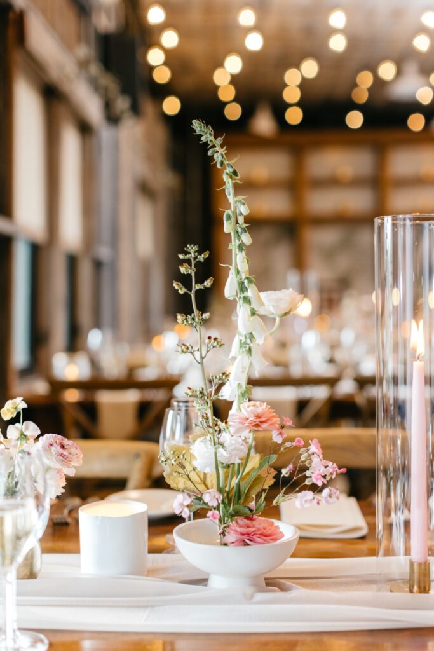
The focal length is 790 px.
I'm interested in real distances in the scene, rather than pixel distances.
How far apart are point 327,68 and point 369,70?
16.7 inches

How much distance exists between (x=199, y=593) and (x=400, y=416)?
35cm

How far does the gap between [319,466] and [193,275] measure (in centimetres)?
28

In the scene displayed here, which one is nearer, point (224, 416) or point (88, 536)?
point (88, 536)

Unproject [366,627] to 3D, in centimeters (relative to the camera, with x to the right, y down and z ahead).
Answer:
(18, 35, 92)

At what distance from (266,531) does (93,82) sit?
4.50 metres

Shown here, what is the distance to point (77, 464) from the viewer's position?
40.3 inches

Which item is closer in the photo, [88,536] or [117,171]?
[88,536]

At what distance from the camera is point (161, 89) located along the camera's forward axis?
8.47 m

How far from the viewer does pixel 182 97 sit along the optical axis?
8930 mm

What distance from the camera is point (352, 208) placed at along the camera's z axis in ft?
30.2

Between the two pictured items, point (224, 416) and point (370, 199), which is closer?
point (224, 416)

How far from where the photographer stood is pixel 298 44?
7.15m

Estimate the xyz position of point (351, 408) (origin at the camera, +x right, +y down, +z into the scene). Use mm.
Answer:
(622, 385, 3650)

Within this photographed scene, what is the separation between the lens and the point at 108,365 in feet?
14.6

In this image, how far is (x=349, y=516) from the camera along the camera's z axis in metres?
1.43

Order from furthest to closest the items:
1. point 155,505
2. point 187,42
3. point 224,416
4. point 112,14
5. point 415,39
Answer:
point 187,42, point 112,14, point 415,39, point 224,416, point 155,505

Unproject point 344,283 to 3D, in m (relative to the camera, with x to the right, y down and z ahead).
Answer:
(1.50, -0.49, 9.23)

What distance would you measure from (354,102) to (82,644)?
8.97 meters

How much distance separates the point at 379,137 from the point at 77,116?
16.5 ft

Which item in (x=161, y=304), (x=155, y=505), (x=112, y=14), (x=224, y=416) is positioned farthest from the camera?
(x=161, y=304)

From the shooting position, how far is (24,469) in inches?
34.0

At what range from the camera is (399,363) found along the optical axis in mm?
1031
